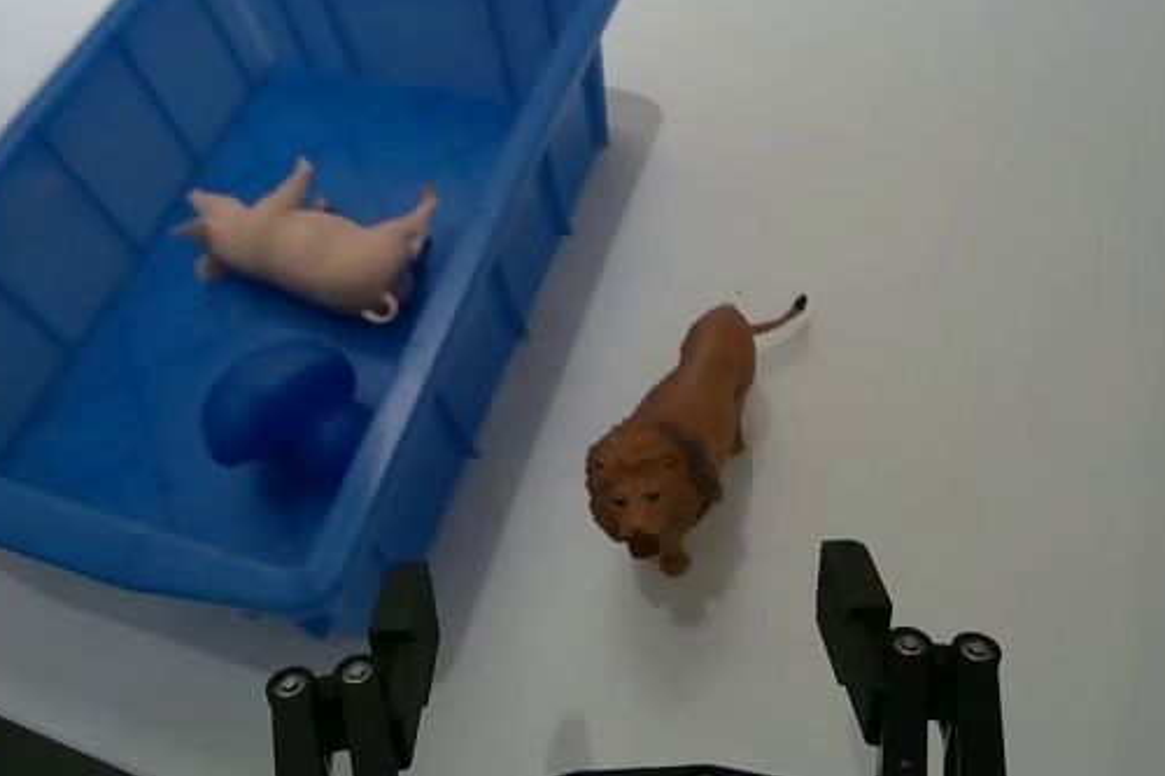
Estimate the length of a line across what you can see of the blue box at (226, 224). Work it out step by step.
Physical size ≈ 18.2 cm
Endpoints: (2, 133), (517, 344)
Apparent size = √((517 - 2)² + (344 - 133)²) = 557 px
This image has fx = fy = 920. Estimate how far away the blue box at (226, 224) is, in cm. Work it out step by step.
Depth = focal length · physical size / apparent size = 920 · 18.2 / 557 = 30.1 cm
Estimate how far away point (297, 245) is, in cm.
31.0
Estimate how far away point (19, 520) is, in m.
0.223
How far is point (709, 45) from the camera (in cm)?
39.3
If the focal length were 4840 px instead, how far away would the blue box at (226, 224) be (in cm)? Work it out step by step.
Depth = focal length · physical size / apparent size = 4840 · 18.2 / 557 = 158.1 cm
